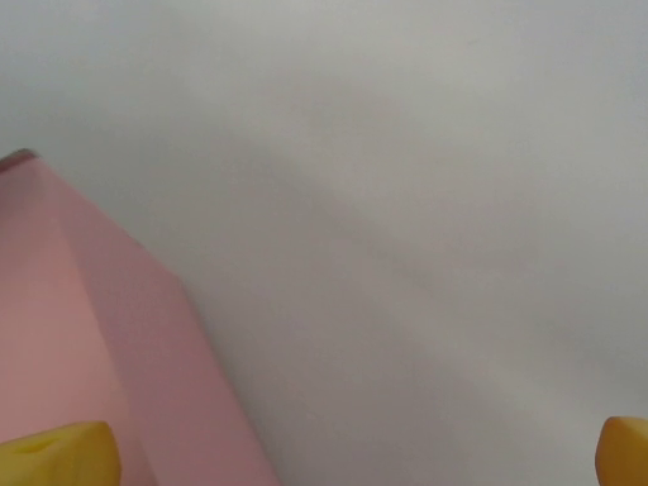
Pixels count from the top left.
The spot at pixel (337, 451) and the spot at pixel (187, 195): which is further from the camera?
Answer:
the spot at pixel (187, 195)
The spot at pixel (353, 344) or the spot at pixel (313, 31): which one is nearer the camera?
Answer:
the spot at pixel (353, 344)
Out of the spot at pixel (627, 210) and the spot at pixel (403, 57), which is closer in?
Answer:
the spot at pixel (627, 210)
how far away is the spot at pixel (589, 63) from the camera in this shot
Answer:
25.2 centimeters
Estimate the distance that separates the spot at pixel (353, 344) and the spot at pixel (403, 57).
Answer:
15.7 centimeters
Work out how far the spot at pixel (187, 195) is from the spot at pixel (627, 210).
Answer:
21.6 centimeters
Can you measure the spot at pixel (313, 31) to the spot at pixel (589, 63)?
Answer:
15.0 centimeters
